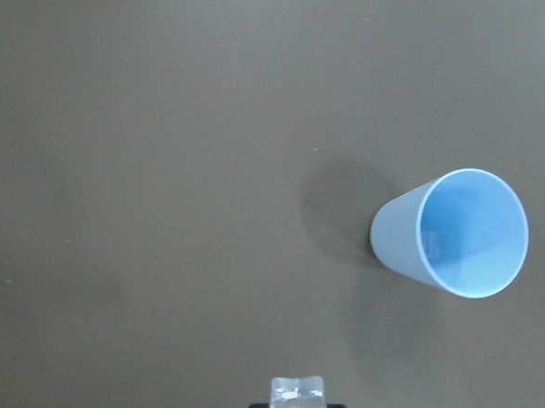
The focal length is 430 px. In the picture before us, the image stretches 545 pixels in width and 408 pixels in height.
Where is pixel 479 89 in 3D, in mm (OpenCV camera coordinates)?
(176, -97, 364)

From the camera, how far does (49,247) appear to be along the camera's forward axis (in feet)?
0.913

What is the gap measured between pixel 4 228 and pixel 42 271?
37 mm

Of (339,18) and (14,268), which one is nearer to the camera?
(14,268)

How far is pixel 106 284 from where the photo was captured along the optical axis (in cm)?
28.4

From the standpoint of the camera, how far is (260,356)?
302 mm

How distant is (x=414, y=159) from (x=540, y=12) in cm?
19.4

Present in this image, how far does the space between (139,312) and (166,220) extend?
0.210 ft

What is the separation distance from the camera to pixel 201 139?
30.7 cm

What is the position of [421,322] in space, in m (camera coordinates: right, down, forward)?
(0.115, 0.091, 0.331)

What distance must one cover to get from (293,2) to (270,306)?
233 millimetres

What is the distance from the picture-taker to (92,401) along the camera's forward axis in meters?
0.275

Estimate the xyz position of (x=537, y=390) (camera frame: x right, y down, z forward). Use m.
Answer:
(0.214, 0.151, 0.348)

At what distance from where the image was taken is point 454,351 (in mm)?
335

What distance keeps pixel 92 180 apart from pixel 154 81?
0.082 metres

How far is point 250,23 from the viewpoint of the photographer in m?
0.324

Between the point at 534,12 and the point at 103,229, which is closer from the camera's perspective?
the point at 103,229

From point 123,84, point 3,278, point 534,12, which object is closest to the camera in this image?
point 3,278

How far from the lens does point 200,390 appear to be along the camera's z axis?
29.1 centimetres

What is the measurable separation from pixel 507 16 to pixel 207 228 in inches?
12.67

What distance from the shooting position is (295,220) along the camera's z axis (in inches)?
12.48

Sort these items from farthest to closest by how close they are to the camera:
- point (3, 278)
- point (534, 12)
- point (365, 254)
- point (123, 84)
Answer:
point (534, 12) → point (365, 254) → point (123, 84) → point (3, 278)

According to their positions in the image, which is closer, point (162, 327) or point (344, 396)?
point (162, 327)
